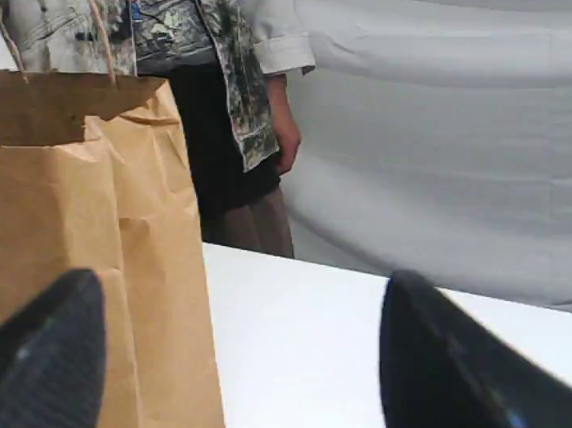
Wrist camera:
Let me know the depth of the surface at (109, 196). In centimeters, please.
approx. 35.2 cm

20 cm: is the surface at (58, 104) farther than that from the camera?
yep

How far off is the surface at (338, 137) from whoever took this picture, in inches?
approx. 46.9 in

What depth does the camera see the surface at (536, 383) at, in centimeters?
approx. 8.7 cm

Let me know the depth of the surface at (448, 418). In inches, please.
approx. 3.6 in

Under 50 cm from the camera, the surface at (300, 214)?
nope

